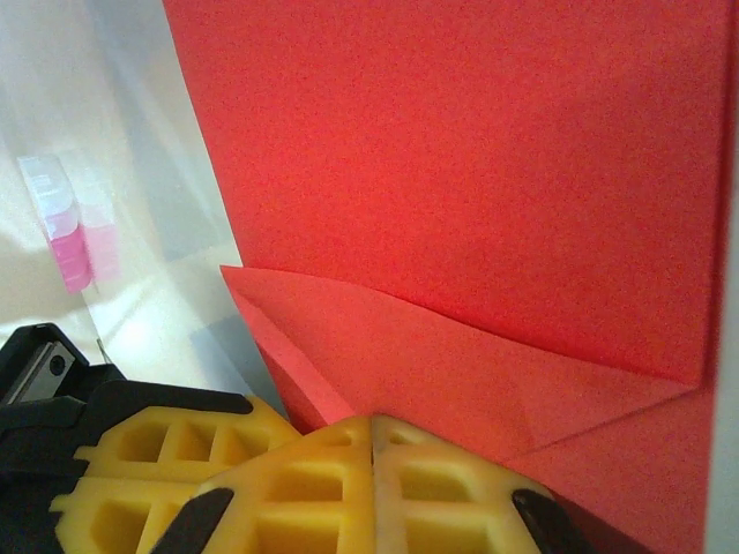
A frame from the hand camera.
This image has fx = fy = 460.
Please determine how far apart the spot at (72, 300) and the spot at (280, 286) are. (Unit: cm) Answer: The distance is about 65.5 centimeters.
i need the depth for the spot at (32, 115)
(Unit: cm) Answer: Its depth is about 36.7 centimeters.
how far apart the spot at (342, 261) and the spot at (357, 104)
(Unit: cm) Answer: That's roughly 2.8 centimeters.
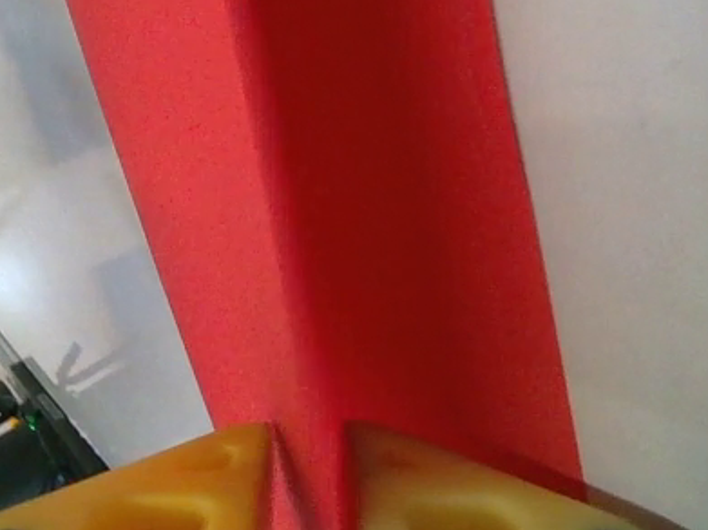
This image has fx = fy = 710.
Please determine how far apart the spot at (591, 275) and the spot at (69, 129) are. (Unit: cm) Answer: The distance is about 14.6 centimeters.
i need the depth for the spot at (390, 382)
(Unit: cm) Answer: Its depth is about 7.4 centimeters.
how far apart the spot at (390, 382) and the spot at (643, 415)
(Unit: cm) Answer: That's roughly 2.3 centimeters.
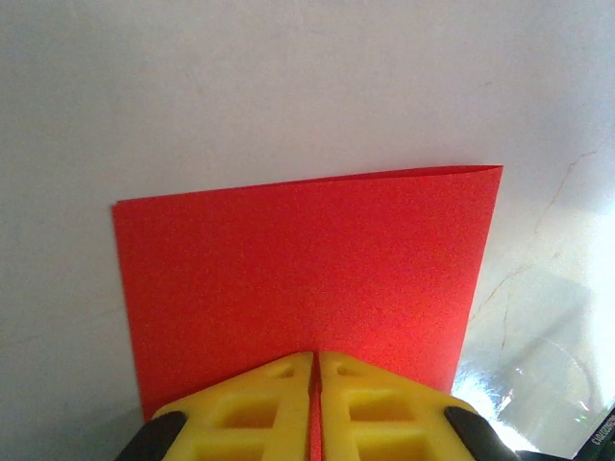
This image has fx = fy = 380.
Please determine how far apart the spot at (48, 364) and the spot at (486, 153) are. (Unit: cm) Answer: The distance is about 11.6 centimeters.
i need the depth for the spot at (358, 221)
(Unit: cm) Answer: Its depth is about 8.8 centimeters.
how far apart the spot at (403, 91) and the spot at (501, 292)
(Unit: cm) Answer: That's roughly 9.6 centimeters.
